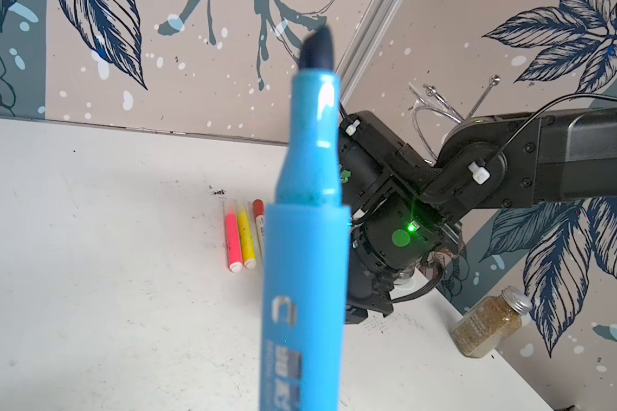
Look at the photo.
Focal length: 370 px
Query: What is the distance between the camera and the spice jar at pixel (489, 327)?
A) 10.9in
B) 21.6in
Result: B) 21.6in
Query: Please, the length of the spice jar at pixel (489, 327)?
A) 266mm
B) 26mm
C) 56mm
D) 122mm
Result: D) 122mm
